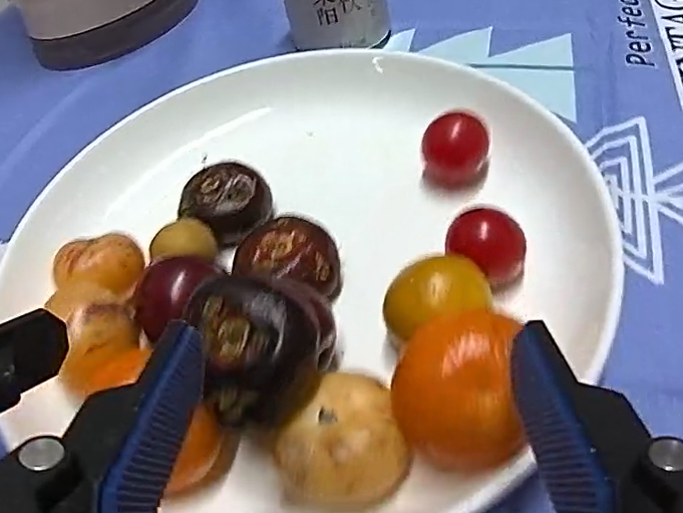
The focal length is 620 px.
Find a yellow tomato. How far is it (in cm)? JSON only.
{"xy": [437, 293], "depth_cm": 19.3}
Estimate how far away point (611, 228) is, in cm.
20.6
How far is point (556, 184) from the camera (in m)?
0.243
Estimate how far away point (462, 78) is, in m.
0.292
